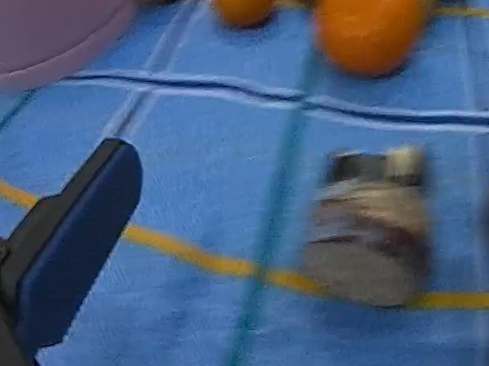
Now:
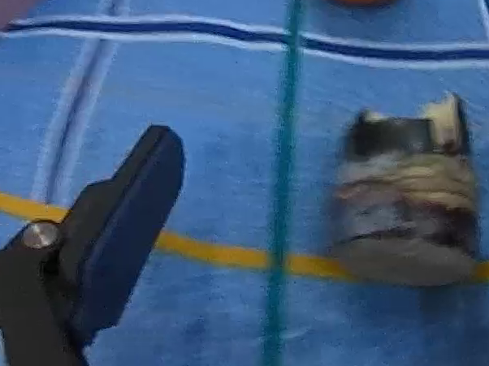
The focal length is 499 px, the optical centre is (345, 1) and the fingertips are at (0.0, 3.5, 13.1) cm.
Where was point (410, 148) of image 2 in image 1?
[367, 176]
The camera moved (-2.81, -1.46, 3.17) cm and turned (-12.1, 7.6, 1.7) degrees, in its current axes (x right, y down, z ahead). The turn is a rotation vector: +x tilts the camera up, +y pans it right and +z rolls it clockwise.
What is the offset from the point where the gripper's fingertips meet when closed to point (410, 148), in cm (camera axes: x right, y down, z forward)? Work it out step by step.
Match in image 1: (367, 176)
Lens distortion: small
Without the rotation = (367, 176) rotated by (12.1, -7.6, -1.7) degrees = (304, 65)
Shift in x = 304 - 410 = -106 px
Pixels from centre = 304 - 345 = -41 px
Depth = (focal length * move right - pixels from centre * move ahead) / shift = (499 * (-2.81) - (-41) * 3.17) / (-106) = (-1402.19 - (-129.97)) / (-106) = -1272.22 / (-106) = 12.0 cm
Right of the camera: about 1.6 cm
Down from the camera: about 3.7 cm
Offset = (right, down, depth) - fingertips = (1.6, 3.7, 12.0) - (0.0, 3.5, 13.1) = (1.6, 0.2, -1.1) cm
Would the fingertips close on that exact spot? yes
